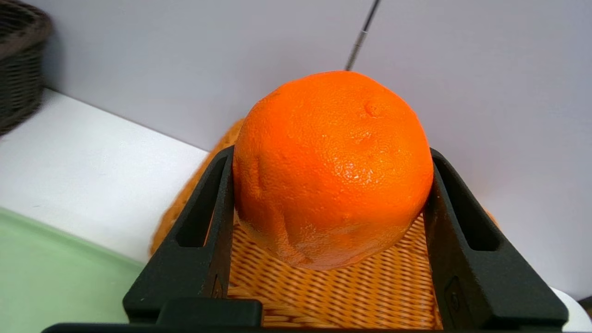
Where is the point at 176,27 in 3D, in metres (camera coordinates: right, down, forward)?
(-0.119, -0.138, 0.291)

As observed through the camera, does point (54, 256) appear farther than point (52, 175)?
No

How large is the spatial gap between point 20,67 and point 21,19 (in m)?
0.059

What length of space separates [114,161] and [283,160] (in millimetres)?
335

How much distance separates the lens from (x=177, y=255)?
7.4cm

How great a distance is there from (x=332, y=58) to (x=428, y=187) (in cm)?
20.8

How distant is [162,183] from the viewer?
34.3 centimetres

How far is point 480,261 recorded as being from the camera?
7.3cm

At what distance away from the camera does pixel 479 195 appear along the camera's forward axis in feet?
1.088

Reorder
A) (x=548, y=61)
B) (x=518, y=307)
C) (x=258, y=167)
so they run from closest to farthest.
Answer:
(x=518, y=307) < (x=258, y=167) < (x=548, y=61)

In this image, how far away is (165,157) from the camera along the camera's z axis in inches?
14.59

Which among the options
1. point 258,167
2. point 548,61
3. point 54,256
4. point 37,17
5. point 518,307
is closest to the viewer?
point 518,307

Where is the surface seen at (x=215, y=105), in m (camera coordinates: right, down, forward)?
(-0.094, -0.072, 0.340)

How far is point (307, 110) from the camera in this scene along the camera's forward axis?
0.088m

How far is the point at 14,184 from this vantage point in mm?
293

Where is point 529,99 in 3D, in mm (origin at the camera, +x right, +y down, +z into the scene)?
(197, -59, 253)

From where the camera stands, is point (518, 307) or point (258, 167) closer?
point (518, 307)

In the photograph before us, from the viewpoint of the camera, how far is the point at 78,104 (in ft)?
1.283

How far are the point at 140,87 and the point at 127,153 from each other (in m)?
0.081

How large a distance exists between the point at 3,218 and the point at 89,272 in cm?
9.3

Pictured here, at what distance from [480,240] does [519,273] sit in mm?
16

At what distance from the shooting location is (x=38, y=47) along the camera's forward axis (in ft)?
0.976
